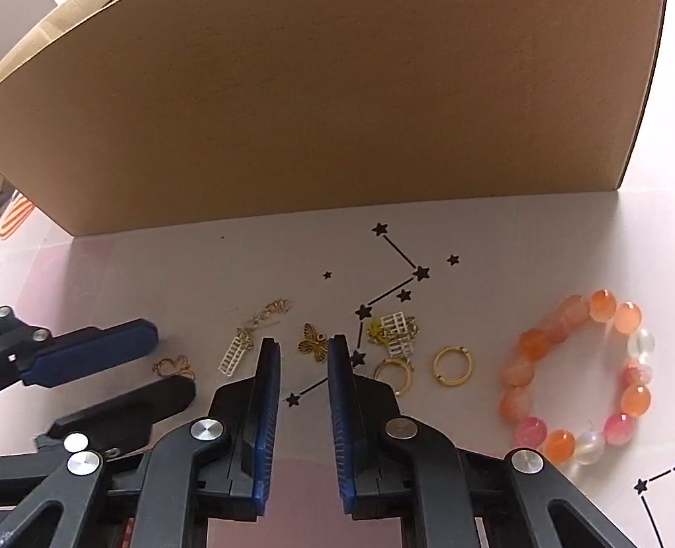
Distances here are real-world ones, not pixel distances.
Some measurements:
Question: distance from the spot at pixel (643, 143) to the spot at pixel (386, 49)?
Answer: The spot at pixel (386, 49) lies at a distance from the spot at pixel (643, 143) of about 129 millimetres.

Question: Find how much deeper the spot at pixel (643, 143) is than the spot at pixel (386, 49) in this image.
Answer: Relative to the camera, the spot at pixel (643, 143) is deeper than the spot at pixel (386, 49) by 40 millimetres.

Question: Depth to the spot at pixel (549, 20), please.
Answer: In camera coordinates, the spot at pixel (549, 20) has a depth of 76 millimetres.

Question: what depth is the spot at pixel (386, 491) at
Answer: Along the camera's viewing axis, the spot at pixel (386, 491) is 68 millimetres out.

